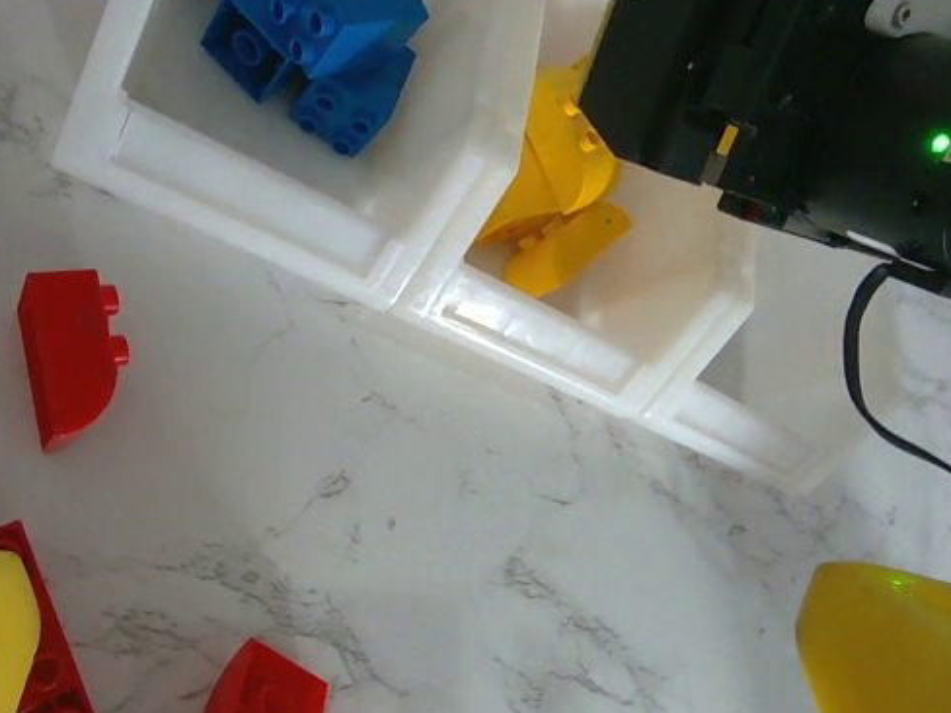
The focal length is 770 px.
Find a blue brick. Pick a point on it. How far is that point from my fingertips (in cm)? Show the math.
Where the fingertips would meet: at (416, 596), depth ≈ 9.5 cm
Blue brick: at (343, 108), depth ≈ 29.0 cm
Forward = object depth - fingertip depth = 29.0 - 9.5 = 19.5 cm
Right of the fingertips ≈ -2.6 cm
Down from the fingertips ≈ -12.5 cm
Total distance = √(forward² + right² + down²) = √(19.5² + (-2.6)² + (-12.5)²) = 23.3 cm
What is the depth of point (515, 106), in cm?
26.2
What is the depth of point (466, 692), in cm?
28.5
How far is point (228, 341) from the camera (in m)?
0.272
